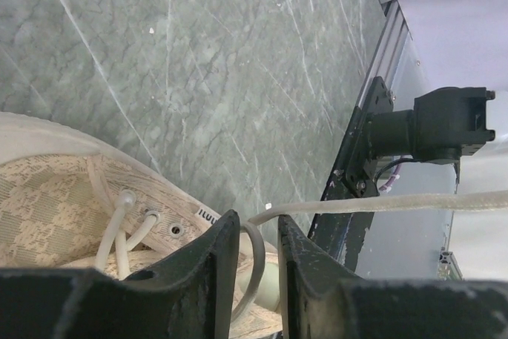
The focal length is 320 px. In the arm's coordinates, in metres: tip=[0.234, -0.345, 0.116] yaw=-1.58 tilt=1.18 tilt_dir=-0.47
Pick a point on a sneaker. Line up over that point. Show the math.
Sneaker: at (65, 205)
Going straight down, the gripper lands at: (189, 215)
Offset right in the picture ~ -0.059 m
Offset up in the picture ~ 0.004 m
Picture right, in the arm's axes = (cos(yaw), sin(yaw)) = (cos(-1.58), sin(-1.58)) = (-0.009, -1.000)
Picture up, in the arm's axes = (-sin(yaw), cos(yaw)) = (1.000, -0.009)
Move = offset right * picture right + offset up * picture up = -0.059 * (-0.009, -1.000) + 0.004 * (1.000, -0.009) = (0.005, 0.059) m
New position = tip + move = (0.234, -0.345) + (0.005, 0.059) = (0.239, -0.286) m
Length of the move = sqrt(0.005**2 + 0.059**2) = 0.059 m
Lined up before moving (within 0.02 m)? 0.059 >= 0.02, so no
